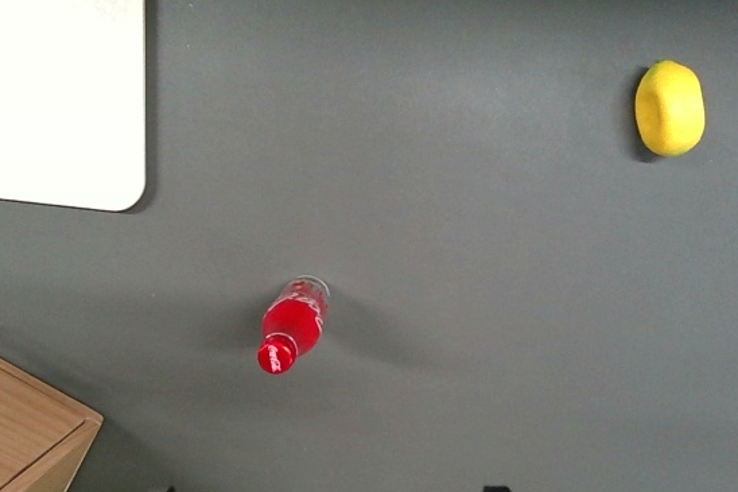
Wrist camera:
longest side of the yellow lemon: 88 millimeters
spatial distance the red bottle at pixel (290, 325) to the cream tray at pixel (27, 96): 375 millimeters
